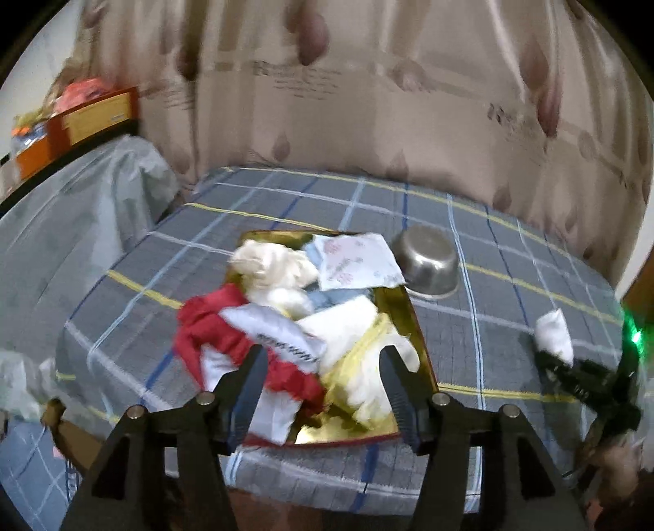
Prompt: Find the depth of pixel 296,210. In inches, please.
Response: ~17.2 inches

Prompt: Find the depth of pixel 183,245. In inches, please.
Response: ~13.6 inches

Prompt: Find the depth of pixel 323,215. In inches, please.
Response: ~16.8 inches

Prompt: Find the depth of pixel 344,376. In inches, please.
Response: ~6.2 inches

